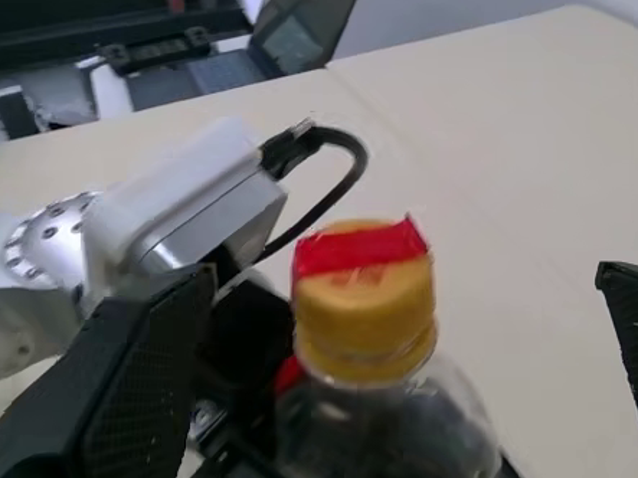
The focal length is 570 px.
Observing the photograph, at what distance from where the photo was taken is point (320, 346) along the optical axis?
112mm

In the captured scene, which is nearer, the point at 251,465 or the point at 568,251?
the point at 251,465

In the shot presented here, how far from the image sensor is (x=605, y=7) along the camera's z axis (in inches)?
28.40

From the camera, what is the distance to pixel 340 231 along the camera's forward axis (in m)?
0.117

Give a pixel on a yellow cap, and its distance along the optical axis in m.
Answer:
(363, 290), 0.106 m

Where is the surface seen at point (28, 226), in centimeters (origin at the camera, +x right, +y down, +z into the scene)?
(-11.4, -0.5, 22.7)

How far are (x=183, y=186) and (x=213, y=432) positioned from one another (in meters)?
0.071

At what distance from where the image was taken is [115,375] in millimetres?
67

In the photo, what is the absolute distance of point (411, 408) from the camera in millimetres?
130

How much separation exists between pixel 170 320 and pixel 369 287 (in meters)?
0.038

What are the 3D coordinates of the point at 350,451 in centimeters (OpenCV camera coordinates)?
(0.7, 4.9, 13.0)

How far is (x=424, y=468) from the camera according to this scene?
0.421 feet

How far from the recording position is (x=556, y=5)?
0.784 m

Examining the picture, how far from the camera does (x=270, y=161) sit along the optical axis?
0.165 metres

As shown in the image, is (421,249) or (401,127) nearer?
(421,249)

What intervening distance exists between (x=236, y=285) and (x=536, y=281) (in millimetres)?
264

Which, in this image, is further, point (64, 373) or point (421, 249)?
point (421, 249)

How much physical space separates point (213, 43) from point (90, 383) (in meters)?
1.023
